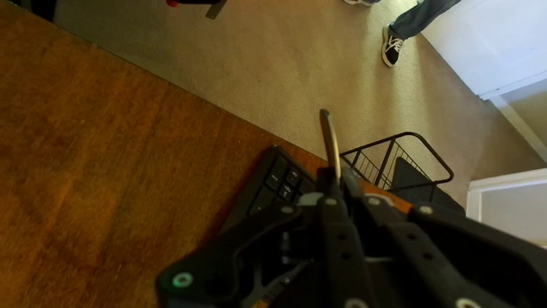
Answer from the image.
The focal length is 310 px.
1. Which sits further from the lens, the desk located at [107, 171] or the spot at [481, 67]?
the spot at [481, 67]
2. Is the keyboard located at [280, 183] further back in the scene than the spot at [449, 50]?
nope
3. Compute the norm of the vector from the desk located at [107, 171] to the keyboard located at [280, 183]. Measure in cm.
15.9 centimetres
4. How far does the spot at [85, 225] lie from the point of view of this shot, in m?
0.239 metres
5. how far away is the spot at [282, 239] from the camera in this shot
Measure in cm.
11.4 centimetres
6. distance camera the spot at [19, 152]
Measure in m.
0.227 metres
